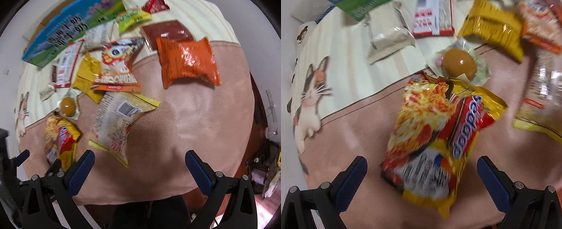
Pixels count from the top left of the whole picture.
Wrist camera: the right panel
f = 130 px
How far into the scene is the wrapped brown egg @ (459,63), counting from the camera? Report lengths in centimetres.

13.8 cm

Measure how far the wrapped brown egg @ (459,63) and pixel (316,90) are from each other. Report lengths in centimetres.

27.7 cm

Pixel (316,90) or pixel (406,132), which one's closer?

Pixel (406,132)

